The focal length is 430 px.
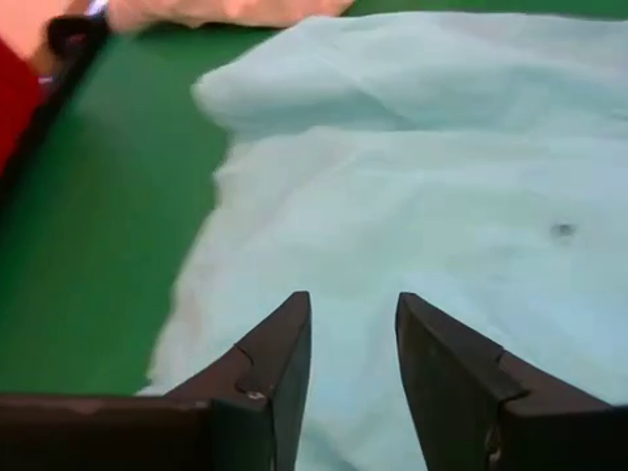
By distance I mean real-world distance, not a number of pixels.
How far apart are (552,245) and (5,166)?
451 mm

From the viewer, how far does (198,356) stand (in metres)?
0.235

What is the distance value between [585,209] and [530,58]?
106 millimetres

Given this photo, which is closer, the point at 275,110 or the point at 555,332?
the point at 555,332

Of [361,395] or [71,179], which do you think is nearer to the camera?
[361,395]

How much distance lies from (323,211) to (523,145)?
121 millimetres

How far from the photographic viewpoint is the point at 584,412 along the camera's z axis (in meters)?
0.042

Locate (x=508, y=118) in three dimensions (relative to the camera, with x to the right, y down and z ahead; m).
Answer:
(0.116, -0.070, 0.256)

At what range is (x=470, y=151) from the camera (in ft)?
0.836

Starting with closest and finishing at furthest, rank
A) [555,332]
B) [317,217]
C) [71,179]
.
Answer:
[555,332]
[317,217]
[71,179]

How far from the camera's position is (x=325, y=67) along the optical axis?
0.974 feet

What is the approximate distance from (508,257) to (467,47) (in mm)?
143

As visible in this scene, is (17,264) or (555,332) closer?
(555,332)

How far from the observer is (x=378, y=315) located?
0.708 feet

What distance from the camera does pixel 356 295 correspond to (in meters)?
0.226

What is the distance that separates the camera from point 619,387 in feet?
0.559

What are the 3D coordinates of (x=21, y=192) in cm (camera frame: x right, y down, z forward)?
(-27.6, -4.0, 38.9)

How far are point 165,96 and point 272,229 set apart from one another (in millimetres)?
218

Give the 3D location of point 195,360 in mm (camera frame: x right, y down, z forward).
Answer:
(-66, 70, 234)

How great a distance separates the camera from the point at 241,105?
1.036 ft

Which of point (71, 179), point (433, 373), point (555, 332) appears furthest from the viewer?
point (71, 179)

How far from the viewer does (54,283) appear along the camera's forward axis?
309 millimetres

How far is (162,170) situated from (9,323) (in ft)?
0.523
